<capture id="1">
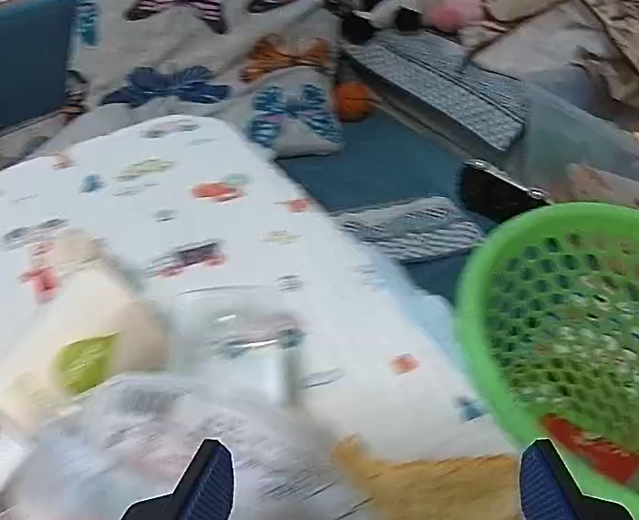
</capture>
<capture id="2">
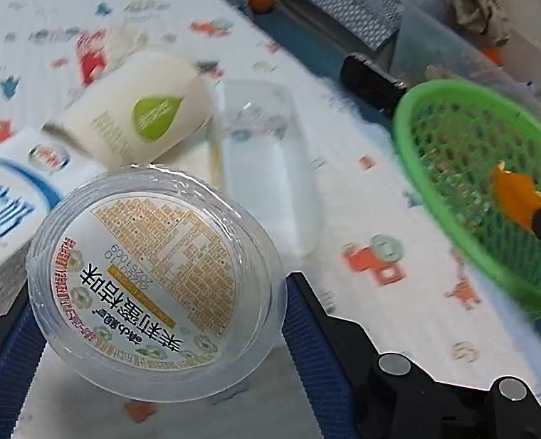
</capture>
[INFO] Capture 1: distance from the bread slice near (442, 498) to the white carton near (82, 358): 170 millimetres.
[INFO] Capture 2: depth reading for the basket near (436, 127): 458 millimetres.
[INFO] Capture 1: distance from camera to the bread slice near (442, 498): 224 millimetres.
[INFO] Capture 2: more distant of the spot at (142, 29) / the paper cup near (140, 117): The spot at (142, 29).
